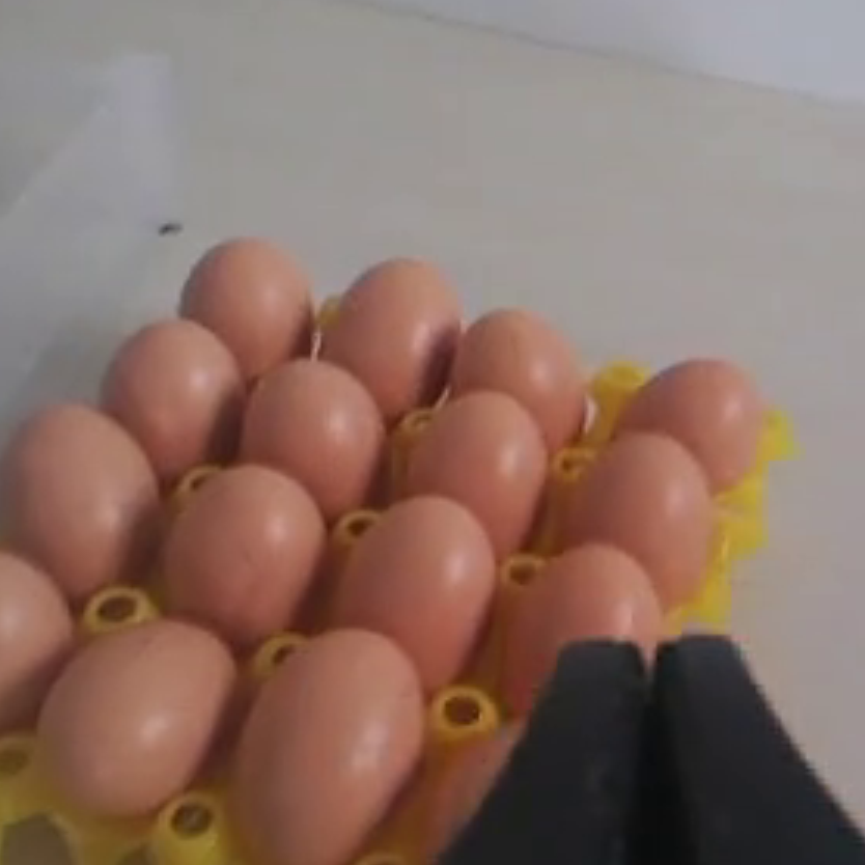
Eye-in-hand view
Q1. If the brown egg at 331,742 should be pushed away from the smaller-looking egg at 477,455, do the fingers go on its left or right side in the camera image?
A1. Right

Q2. To set a cup at the far left of the pair in the image, next to which object should it go, the brown egg at 331,742 or the smaller-looking egg at 477,455?
A2. The brown egg

